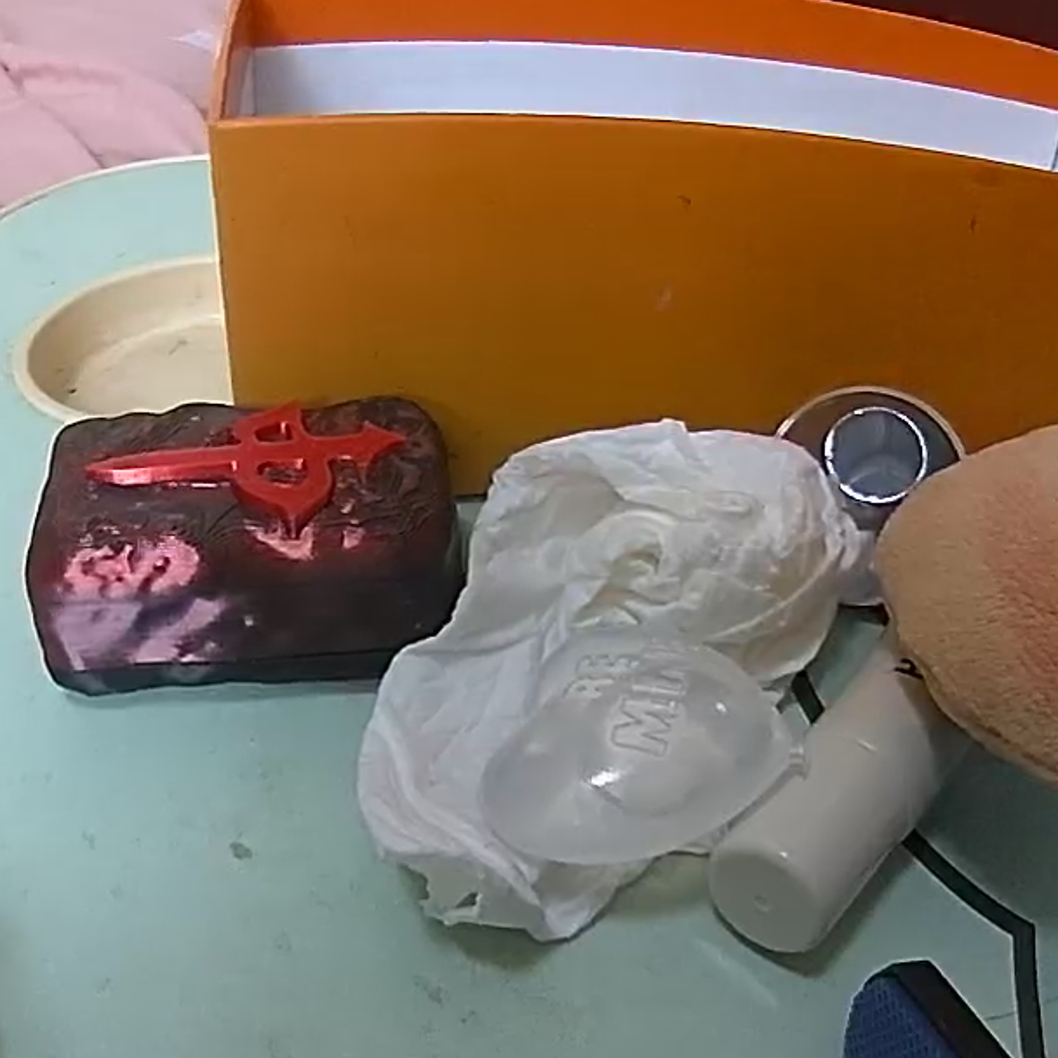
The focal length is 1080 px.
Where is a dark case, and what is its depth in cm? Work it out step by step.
Position in the image: (249, 566)
Opposite edges: (26, 556), (459, 531)
Apparent span = sqrt((459 - 26)^2 + (556 - 531)^2) = 434 px
Actual span ≈ 5.7 cm
Depth = focal length * actual span / apparent span = 1080 * 5.7 / 434 = 14.2 cm
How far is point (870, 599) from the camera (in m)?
0.155
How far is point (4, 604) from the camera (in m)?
0.167
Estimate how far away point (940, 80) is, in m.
0.237
